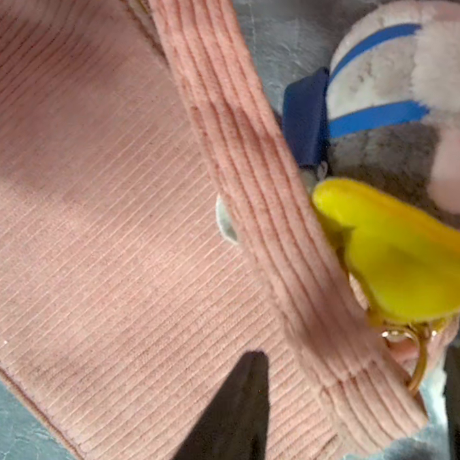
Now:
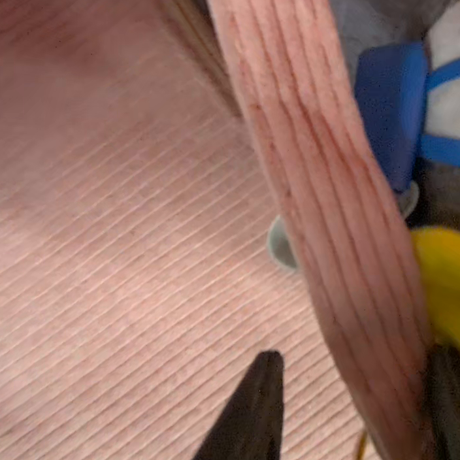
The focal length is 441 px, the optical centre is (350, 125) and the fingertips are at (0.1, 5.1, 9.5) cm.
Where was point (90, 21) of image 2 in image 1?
[108, 61]
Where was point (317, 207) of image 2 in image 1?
[236, 173]
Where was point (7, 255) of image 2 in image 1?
[65, 238]
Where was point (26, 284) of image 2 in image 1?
[80, 259]
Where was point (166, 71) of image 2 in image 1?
[161, 91]
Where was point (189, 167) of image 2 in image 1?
[185, 162]
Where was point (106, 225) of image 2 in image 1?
[132, 211]
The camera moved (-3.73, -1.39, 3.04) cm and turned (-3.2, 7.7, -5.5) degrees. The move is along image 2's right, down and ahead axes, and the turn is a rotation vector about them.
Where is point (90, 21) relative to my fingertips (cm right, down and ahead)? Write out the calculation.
In image 1: (108, 61)
Lens distortion: small
Without the rotation = (108, 61) rotated by (3.2, -7.7, 5.5) degrees = (30, 0)
Disparity in x = 30 - 90 = -60 px
Pixels from centre = 30 - 350 = -320 px
Depth = (focal length * move right - pixels from centre * move ahead) / disparity = (441 * (-3.73) - (-320) * 3.04) / (-60) = (-1644.93 - (-972.8)) / (-60) = -672.13 / (-60) = 11.2 cm
Right of the camera: about -6.7 cm
Down from the camera: about -2.4 cm
Offset = (right, down, depth) - fingertips = (-6.7, -2.4, 11.2) - (0.1, 5.1, 9.5) = (-6.8, -7.5, 1.7) cm
Between the fingers? no
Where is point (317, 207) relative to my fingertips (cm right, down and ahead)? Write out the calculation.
In image 1: (236, 173)
Lens distortion: small
Without the rotation = (236, 173) rotated by (3.2, -7.7, 5.5) degrees = (168, 135)
Disparity in x = 168 - 317 = -149 px
Pixels from centre = 168 - 350 = -182 px
Depth = (focal length * move right - pixels from centre * move ahead) / disparity = (441 * (-3.73) - (-182) * 3.04) / (-149) = (-1644.93 - (-553.28)) / (-149) = -1091.65 / (-149) = 7.3 cm
Right of the camera = (x - centre x) * depth / focal length = (317 - 350) * 7.3 / 441 = -0.5 cm
Down from the camera = (y - centre y) * depth / focal length = (207 - 125) * 7.3 / 441 = 1.4 cm
Offset = (right, down, depth) - fingertips = (-0.5, 1.4, 7.3) - (0.1, 5.1, 9.5) = (-0.6, -3.7, -2.2) cm
Between the fingers? no
